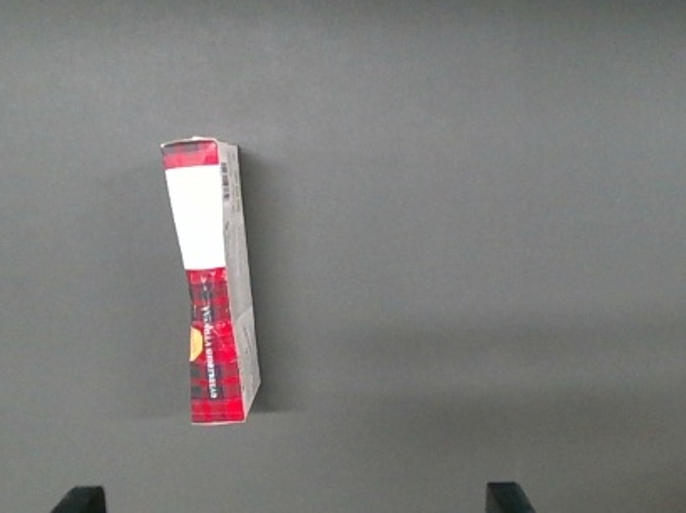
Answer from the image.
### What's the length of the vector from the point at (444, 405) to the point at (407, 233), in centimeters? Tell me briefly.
About 15.4 centimetres, straight-line.

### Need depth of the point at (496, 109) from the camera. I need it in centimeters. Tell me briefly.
It's roughly 52.3 centimetres from the lens.

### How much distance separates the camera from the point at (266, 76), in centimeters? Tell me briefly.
It's roughly 51.8 centimetres from the lens.

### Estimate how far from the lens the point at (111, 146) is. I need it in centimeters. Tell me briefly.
I'd estimate 52.2 centimetres.

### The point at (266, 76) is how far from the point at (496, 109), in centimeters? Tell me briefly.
About 18.4 centimetres.

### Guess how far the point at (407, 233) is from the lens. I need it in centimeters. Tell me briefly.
It's roughly 53.6 centimetres from the lens.

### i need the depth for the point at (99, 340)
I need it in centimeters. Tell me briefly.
Maybe 54.6 centimetres.

